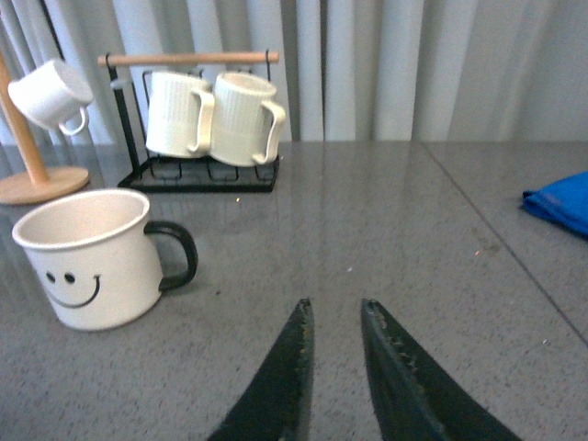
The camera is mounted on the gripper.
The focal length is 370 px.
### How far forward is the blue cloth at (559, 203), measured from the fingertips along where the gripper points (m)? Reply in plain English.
Something like 0.285 m.

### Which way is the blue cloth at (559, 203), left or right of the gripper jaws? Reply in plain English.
Hmm, right.

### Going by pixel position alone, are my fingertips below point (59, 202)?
Yes.

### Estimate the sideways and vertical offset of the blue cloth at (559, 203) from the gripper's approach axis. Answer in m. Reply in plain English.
Shift 0.285 m to the right and 0.111 m down.

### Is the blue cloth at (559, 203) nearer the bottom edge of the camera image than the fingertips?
No.

